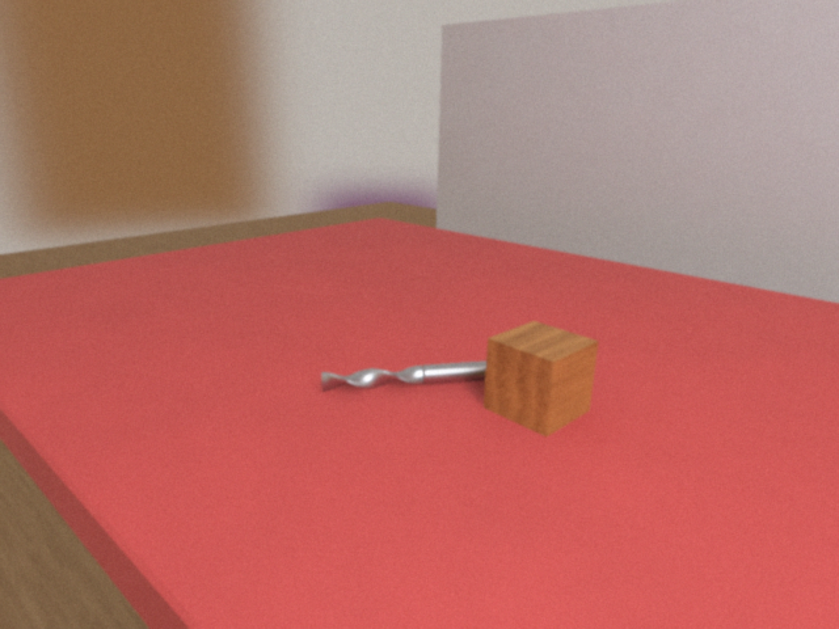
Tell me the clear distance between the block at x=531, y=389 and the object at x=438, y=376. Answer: 0.5 in
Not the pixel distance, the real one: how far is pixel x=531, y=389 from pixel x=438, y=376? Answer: 2.5 in
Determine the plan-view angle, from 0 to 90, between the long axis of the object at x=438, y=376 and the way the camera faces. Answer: 78°
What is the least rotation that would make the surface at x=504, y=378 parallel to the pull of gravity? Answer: 0°
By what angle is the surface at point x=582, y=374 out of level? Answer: 90°
